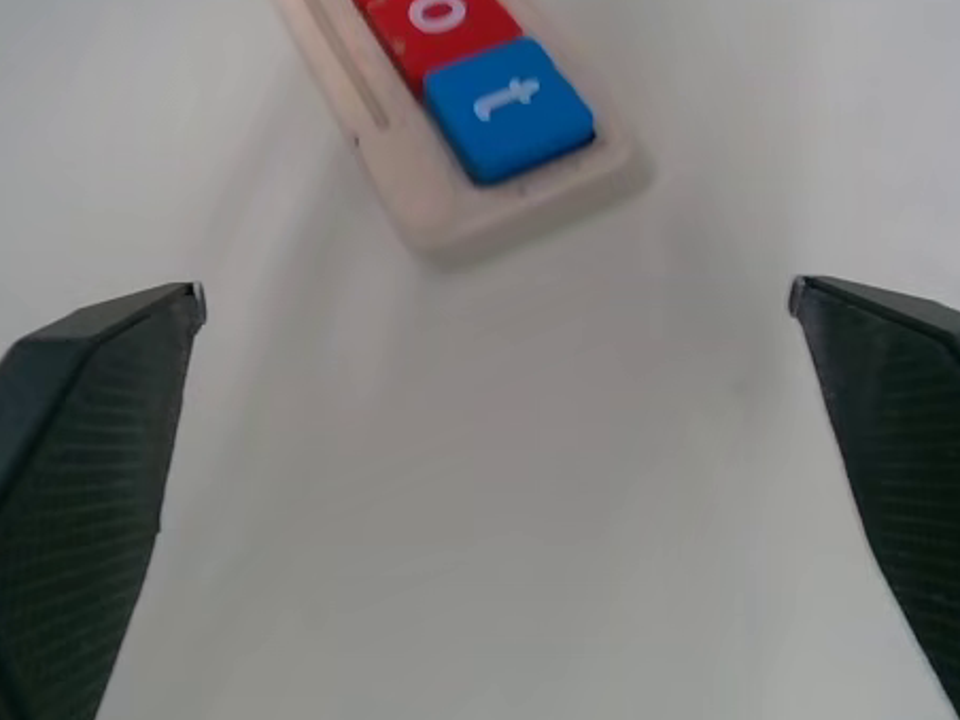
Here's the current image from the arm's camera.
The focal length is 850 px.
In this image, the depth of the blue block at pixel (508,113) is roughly 19.8 centimeters.
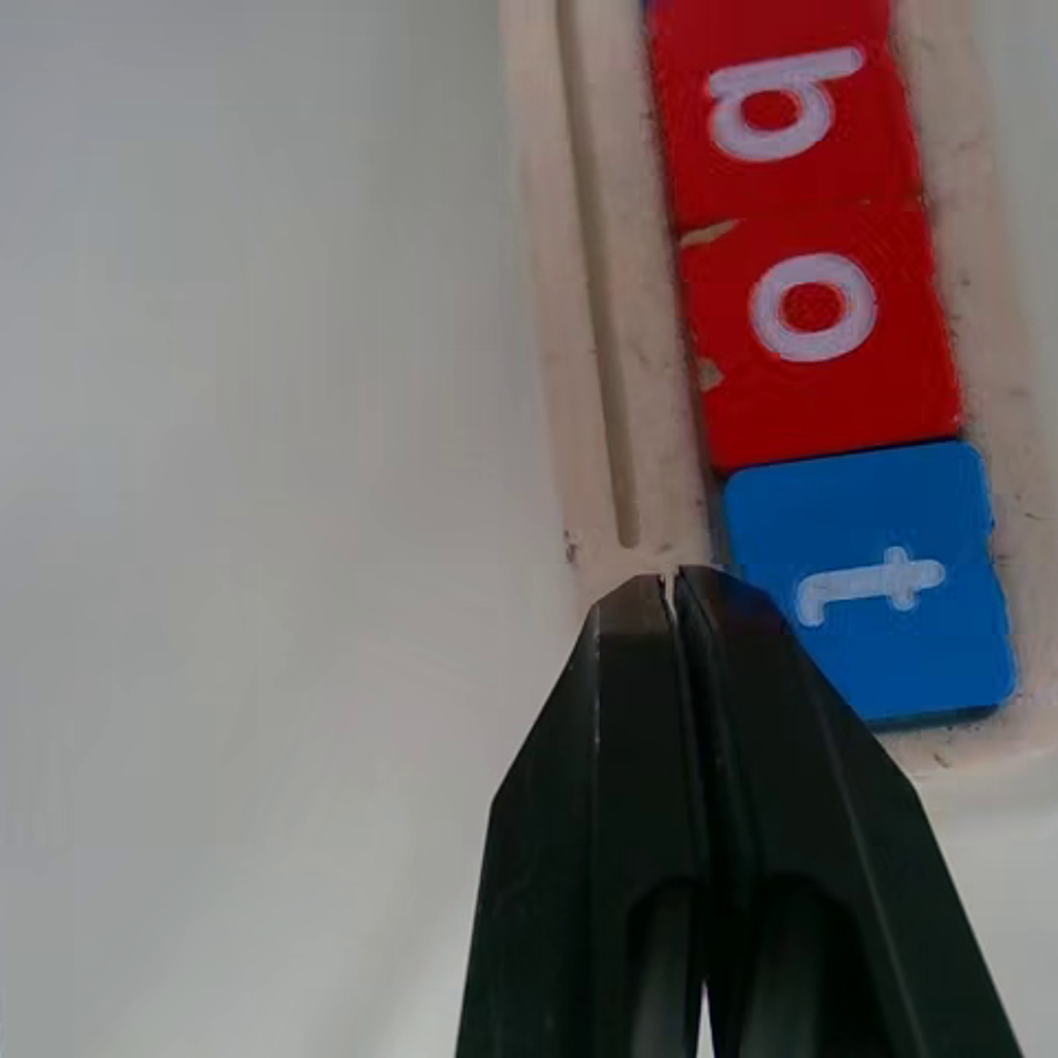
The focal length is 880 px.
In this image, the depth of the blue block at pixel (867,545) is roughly 10.3 centimeters.
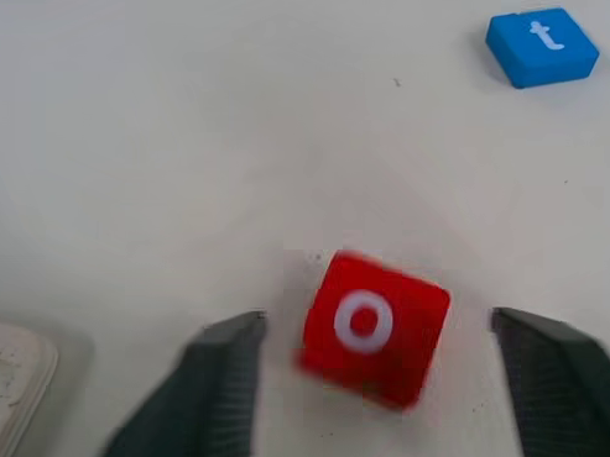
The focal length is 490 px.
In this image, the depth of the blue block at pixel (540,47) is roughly 17.8 centimeters.
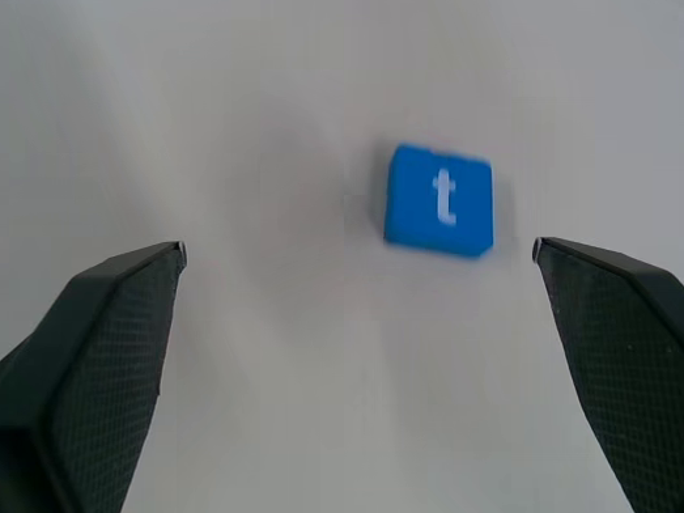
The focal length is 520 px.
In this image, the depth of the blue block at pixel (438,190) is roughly 16.9 centimeters.
